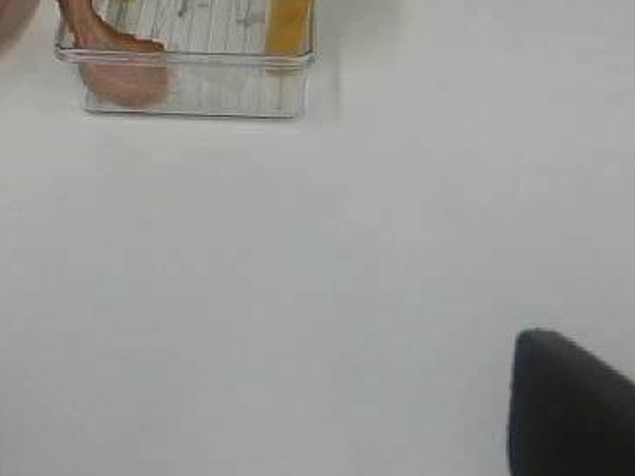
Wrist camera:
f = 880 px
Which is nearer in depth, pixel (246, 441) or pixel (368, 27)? pixel (246, 441)
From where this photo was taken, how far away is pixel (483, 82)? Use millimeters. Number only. 496
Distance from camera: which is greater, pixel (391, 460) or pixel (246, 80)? pixel (246, 80)
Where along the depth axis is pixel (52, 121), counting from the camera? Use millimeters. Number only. 464
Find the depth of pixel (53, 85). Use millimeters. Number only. 480
